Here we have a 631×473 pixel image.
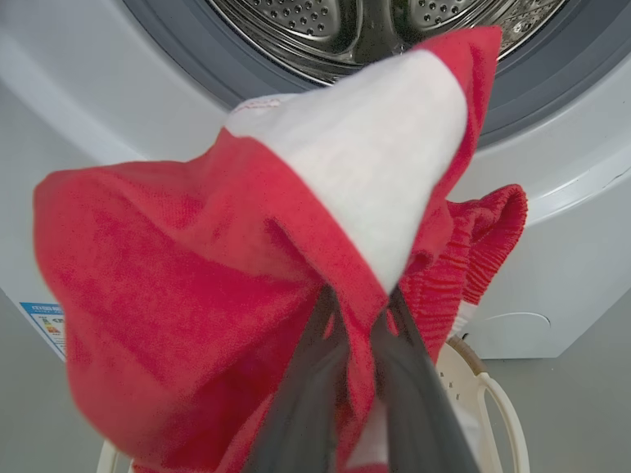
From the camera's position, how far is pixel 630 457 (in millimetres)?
383

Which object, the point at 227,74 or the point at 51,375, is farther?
the point at 51,375

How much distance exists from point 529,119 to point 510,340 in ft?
0.928

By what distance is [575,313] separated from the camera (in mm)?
397

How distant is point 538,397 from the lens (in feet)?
1.401

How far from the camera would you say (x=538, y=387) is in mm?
436

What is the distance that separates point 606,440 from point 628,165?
1.029 feet

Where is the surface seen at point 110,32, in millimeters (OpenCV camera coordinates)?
(-106, -105, 213)

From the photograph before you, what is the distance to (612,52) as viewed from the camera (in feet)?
0.688

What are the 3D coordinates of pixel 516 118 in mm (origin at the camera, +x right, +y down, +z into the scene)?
(131, -78, 247)

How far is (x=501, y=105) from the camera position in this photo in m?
0.242

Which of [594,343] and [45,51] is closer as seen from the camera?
[45,51]

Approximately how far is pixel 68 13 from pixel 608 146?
0.332m

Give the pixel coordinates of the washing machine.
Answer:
(585, 157)

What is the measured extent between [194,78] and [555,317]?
1.321 ft

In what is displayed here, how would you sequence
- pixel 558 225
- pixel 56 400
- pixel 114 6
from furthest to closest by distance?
pixel 56 400, pixel 558 225, pixel 114 6

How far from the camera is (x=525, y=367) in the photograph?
1.493ft

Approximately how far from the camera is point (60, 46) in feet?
0.711

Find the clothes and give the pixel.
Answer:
(241, 273)
